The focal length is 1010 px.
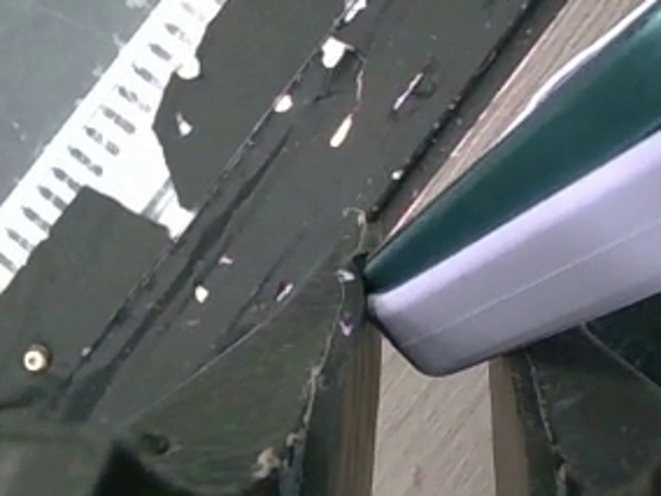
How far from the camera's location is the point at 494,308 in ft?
0.339

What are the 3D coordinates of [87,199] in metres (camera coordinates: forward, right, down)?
(0.438, -0.100, -0.022)

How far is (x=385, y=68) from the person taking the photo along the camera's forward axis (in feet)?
1.382

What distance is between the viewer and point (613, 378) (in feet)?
0.321

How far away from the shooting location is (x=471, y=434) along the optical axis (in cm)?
41.5

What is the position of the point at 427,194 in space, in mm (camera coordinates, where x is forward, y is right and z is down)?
(417, 41, -23)

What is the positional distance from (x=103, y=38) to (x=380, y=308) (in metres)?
0.357

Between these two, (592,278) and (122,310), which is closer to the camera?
(592,278)

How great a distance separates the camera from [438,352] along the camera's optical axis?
0.110 meters

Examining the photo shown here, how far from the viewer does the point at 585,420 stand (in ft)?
0.278

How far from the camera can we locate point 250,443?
3.14 inches

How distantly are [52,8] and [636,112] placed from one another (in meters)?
0.396

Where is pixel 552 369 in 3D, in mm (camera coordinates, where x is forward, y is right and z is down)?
(100, 22, 12)

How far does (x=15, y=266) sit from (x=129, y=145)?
0.069 metres

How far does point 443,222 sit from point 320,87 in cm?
32.8

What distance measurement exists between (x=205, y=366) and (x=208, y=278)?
33.4 cm

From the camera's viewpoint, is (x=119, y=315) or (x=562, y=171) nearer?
(x=562, y=171)

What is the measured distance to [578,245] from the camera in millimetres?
94

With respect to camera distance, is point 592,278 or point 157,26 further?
point 157,26

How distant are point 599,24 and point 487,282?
0.336 metres

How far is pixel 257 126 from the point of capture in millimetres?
427
